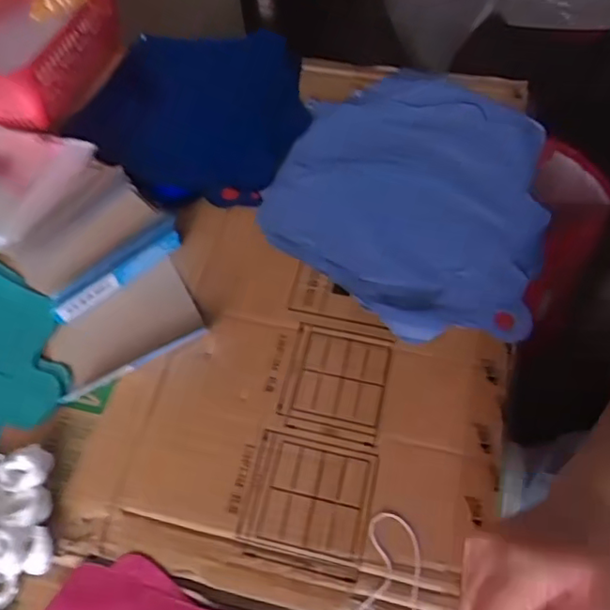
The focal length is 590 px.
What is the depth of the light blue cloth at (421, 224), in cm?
52.2
